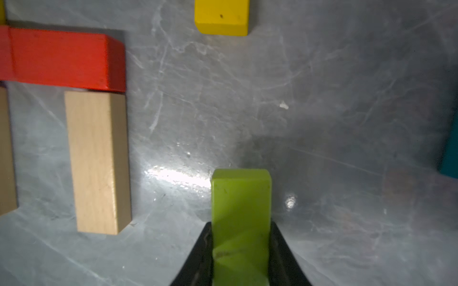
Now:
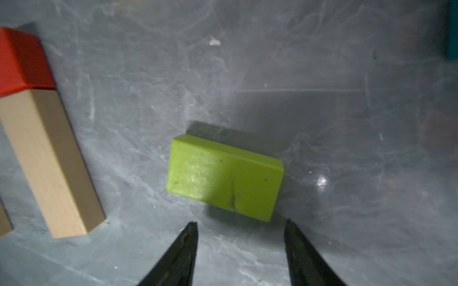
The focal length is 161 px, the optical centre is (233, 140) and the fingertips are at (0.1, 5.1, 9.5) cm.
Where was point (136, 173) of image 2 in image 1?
[178, 187]
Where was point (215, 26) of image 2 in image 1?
[288, 94]
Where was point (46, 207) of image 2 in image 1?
[83, 200]
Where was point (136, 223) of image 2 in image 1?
[161, 231]
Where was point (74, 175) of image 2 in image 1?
[120, 177]
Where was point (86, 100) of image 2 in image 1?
[152, 113]
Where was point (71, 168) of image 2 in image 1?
[120, 170]
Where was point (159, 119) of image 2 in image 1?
[217, 149]
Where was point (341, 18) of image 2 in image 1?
[380, 122]
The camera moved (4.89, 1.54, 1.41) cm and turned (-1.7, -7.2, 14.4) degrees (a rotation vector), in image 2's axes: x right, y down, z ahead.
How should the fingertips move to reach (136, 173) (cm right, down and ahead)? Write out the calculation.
Match in image 1: (178, 187)
Lens distortion: small
With the camera's turn undone = (178, 187) rotated by (1.7, 7.2, -14.4) degrees = (212, 190)
Shift in x = 212 - 136 = 76 px
Pixels from centre = 212 - 233 = -21 px
Depth = (focal length * move right - pixels from centre * move ahead) / shift = (161 * 4.89 - (-21) * 1.41) / 76 = (787.29 - (-29.61)) / 76 = 816.9 / 76 = 10.7 cm
Right of the camera = (x - centre x) * depth / focal length = (136 - 233) * 10.7 / 161 = -6.4 cm
Down from the camera = (y - centre y) * depth / focal length = (173 - 140) * 10.7 / 161 = 2.2 cm
From the fingertips = (right, down, depth) - fingertips = (-6.4, 2.2, 10.7) - (0.1, 5.1, 9.5) = (-6.5, -2.9, 1.2) cm
Is that point where the fingertips would close? no
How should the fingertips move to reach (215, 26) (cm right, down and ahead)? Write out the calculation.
Match in image 1: (288, 94)
Lens distortion: small
With the camera's turn undone = (288, 94) rotated by (1.7, 7.2, -14.4) degrees = (297, 71)
Shift in x = 297 - 215 = 82 px
Pixels from centre = 297 - 233 = 64 px
Depth = (focal length * move right - pixels from centre * move ahead) / shift = (161 * 4.89 - 64 * 1.41) / 82 = (787.29 - 90.24) / 82 = 697.05 / 82 = 8.5 cm
Right of the camera: about -1.0 cm
Down from the camera: about -5.7 cm
From the fingertips = (right, down, depth) - fingertips = (-1.0, -5.7, 8.5) - (0.1, 5.1, 9.5) = (-1.1, -10.8, -1.0) cm
Is that point where the fingertips would close? no
